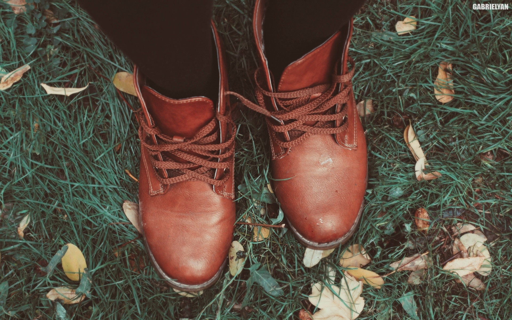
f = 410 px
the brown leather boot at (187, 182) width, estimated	0.096 m.
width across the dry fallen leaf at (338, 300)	0.053 m.
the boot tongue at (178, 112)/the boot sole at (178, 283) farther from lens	The boot sole.
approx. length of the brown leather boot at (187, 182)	0.277 m.
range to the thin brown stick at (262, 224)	0.464 m.
